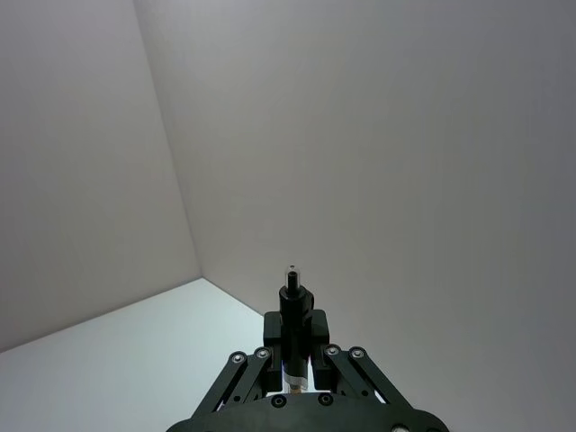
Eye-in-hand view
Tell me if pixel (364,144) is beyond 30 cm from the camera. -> Yes
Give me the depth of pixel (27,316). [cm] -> About 75.4 cm
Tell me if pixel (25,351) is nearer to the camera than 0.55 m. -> No
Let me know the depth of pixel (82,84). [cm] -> About 74.1 cm
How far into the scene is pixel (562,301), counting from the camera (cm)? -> About 25.3 cm
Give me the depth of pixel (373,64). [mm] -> About 327 mm
